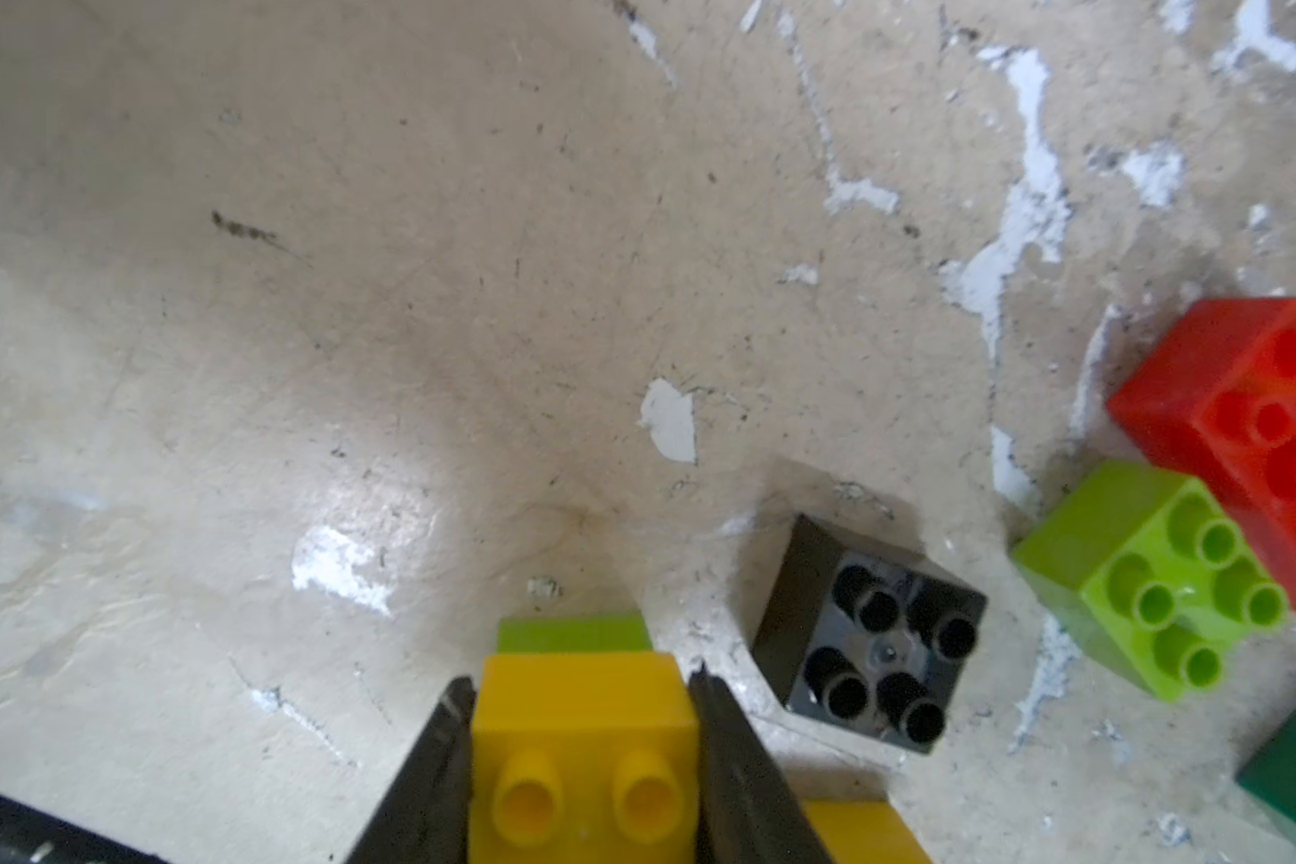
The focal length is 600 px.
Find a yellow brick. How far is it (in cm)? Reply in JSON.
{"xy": [583, 815], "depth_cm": 7.7}
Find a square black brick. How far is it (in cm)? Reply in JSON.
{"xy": [868, 630], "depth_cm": 10.8}
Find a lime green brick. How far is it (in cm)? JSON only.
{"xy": [1140, 564], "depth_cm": 11.5}
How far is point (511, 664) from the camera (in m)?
0.09
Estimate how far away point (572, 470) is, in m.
0.12
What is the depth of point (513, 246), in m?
0.12
